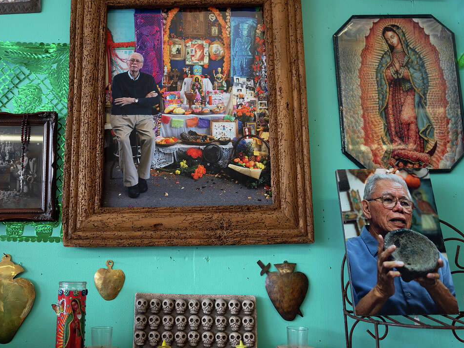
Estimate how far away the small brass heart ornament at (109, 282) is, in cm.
128.4
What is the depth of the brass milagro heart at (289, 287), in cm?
127.1
